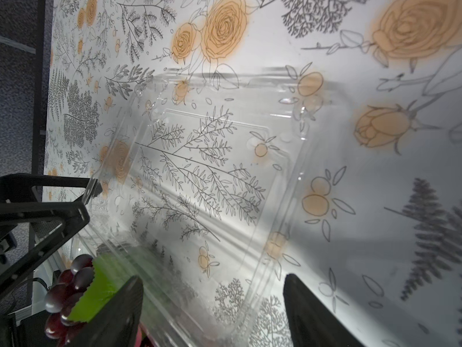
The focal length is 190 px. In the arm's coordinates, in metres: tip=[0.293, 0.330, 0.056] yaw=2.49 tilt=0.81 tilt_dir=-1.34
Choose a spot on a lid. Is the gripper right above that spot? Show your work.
Lid: pixel (215, 168)
Spot straight below the gripper: (252, 257)
Error right in the image ≈ -0.030 m
Error up in the image ≈ 0.055 m
Image right, in the arm's axes = (cos(yaw), sin(yaw)) = (cos(2.49), sin(2.49)) = (-0.795, 0.606)
Image up, in the arm's axes = (-sin(yaw), cos(yaw)) = (-0.606, -0.795)
Move = error right × image right + error up × image up = -0.030 × (-0.795, 0.606) + 0.055 × (-0.606, -0.795) = (-0.009, -0.062) m
Goal = tip + move = (0.293, 0.330) + (-0.009, -0.062) = (0.284, 0.268) m
Length of the move = √((-0.009)² + (-0.062)²) = 0.063 m
Lined up (within 0.02 m)? 0.063 ≥ 0.02, so no
